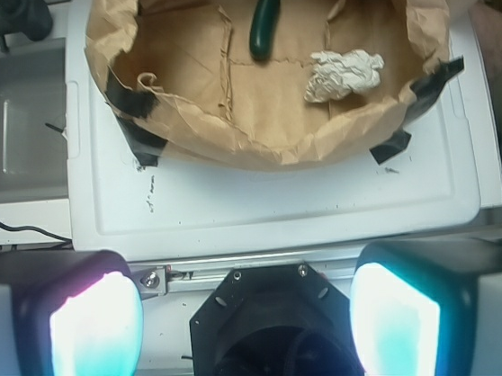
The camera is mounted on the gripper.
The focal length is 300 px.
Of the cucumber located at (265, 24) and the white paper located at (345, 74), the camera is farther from the cucumber.
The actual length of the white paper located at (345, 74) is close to 56 mm.
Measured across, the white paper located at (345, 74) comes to 34 mm.
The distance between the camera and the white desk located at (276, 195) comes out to 281 mm.
